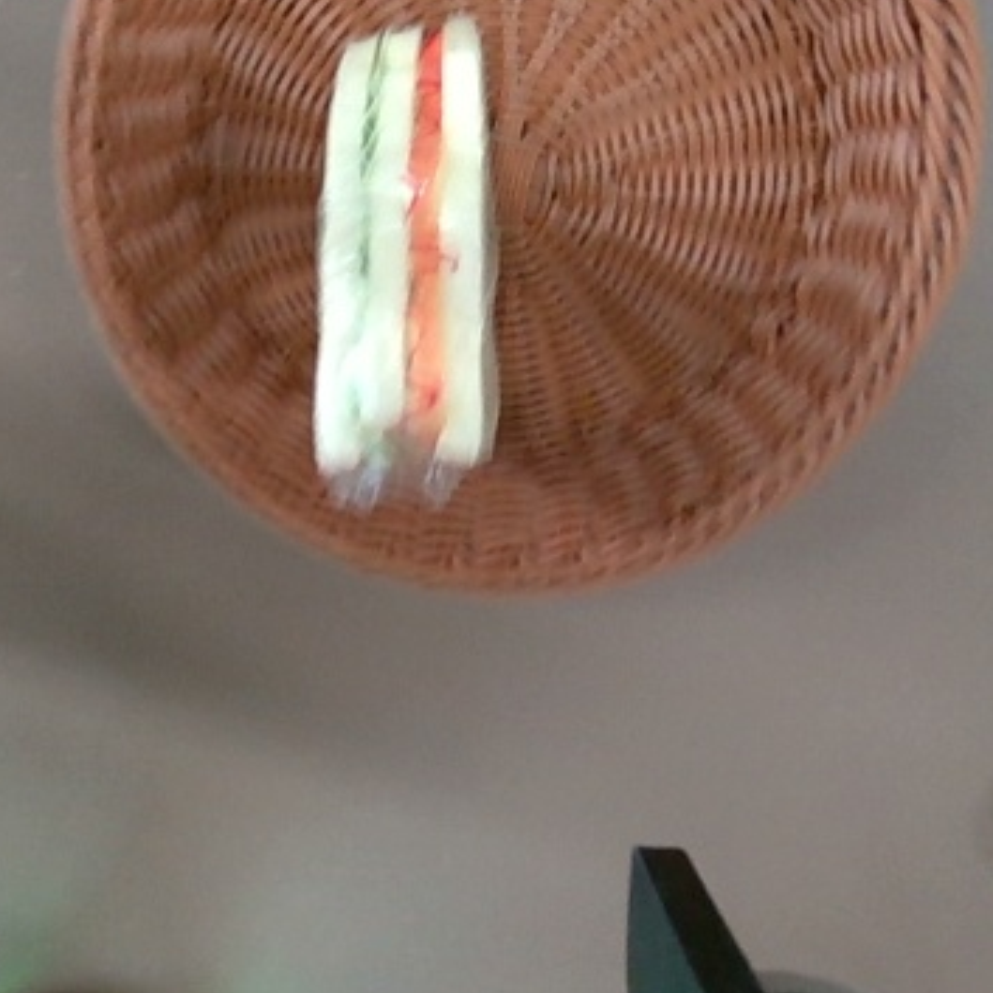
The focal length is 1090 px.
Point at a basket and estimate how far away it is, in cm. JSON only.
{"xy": [718, 7], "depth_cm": 35.6}
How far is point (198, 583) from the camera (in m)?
0.495
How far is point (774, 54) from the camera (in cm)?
36.1
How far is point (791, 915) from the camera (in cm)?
53.4
